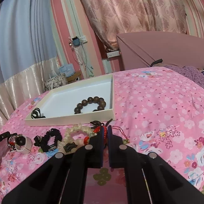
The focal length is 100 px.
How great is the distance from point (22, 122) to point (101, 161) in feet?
1.49

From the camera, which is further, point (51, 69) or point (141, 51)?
point (51, 69)

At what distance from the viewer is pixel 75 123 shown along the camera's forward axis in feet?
0.78

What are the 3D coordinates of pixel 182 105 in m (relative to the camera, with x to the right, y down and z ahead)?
(0.198, 0.008, 0.177)

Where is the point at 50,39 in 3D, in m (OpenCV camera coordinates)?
(-0.662, -0.786, 0.909)

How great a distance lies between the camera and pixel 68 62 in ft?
3.73

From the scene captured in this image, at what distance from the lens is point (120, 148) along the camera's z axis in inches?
2.81

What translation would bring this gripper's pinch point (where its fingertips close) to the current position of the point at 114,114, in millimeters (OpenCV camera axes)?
(22, -10, 80)

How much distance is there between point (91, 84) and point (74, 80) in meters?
0.67

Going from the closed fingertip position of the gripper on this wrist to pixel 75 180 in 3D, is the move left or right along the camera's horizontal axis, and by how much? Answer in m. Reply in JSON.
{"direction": "left", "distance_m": 0.021}

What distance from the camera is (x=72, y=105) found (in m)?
0.33

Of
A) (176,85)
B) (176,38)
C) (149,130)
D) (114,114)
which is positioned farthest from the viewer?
(176,38)

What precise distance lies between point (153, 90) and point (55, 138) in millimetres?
298

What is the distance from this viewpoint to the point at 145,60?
93.2 centimetres

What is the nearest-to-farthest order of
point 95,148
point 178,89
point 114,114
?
1. point 95,148
2. point 114,114
3. point 178,89

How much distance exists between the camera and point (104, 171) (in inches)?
4.77

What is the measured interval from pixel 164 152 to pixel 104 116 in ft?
0.47

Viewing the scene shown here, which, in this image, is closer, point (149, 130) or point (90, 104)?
point (149, 130)

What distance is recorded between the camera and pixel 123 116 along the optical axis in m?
0.22

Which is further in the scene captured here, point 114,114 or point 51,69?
point 51,69

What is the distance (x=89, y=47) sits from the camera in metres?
1.02

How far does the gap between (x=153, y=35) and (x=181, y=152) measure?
1213 millimetres

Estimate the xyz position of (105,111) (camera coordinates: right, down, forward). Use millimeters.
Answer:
(8, 20, 204)

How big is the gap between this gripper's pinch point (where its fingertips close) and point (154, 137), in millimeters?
93

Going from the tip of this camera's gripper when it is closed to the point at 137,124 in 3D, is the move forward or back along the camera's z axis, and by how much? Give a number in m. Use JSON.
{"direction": "forward", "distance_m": 0.055}

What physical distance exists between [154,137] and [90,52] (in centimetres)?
114.6

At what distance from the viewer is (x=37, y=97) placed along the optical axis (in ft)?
1.65
